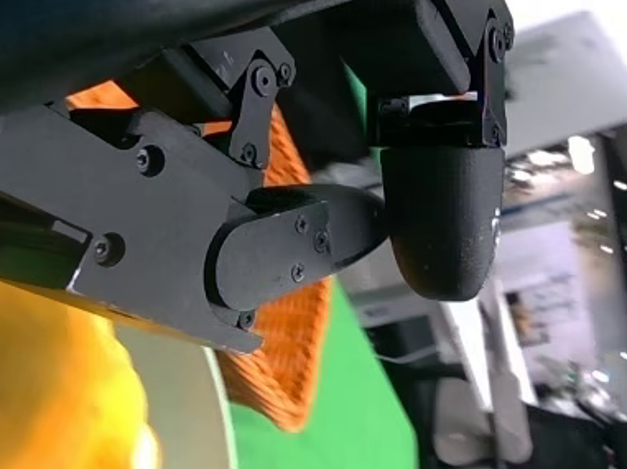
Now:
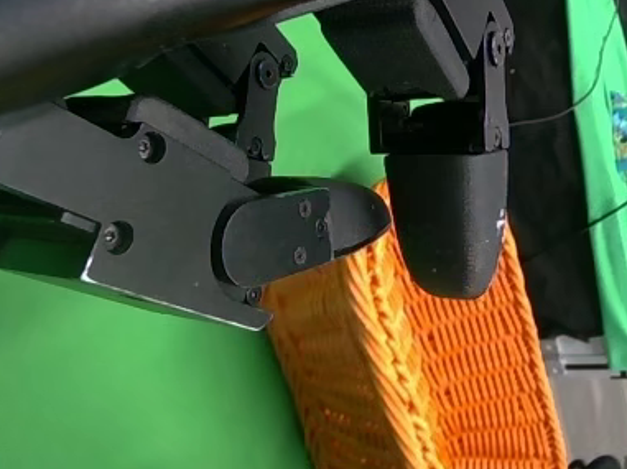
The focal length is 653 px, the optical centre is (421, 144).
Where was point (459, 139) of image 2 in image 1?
moved
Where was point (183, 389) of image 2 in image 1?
out of view
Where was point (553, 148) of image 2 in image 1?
out of view
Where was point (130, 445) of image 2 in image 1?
out of view
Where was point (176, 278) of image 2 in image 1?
on the gripper
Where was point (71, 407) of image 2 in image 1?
out of view
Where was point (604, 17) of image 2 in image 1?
out of view
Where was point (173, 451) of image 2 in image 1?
out of view
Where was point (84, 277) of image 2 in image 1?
on the gripper
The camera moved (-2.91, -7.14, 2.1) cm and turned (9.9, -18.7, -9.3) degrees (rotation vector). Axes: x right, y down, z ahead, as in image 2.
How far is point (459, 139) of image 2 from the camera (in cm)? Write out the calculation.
Same point in image 1: it moved, so can't triangulate
Estimated depth ≈ 14.0 cm
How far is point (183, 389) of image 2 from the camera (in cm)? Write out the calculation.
Same point in image 1: out of view, so can't triangulate
Estimated depth ≈ 27.4 cm
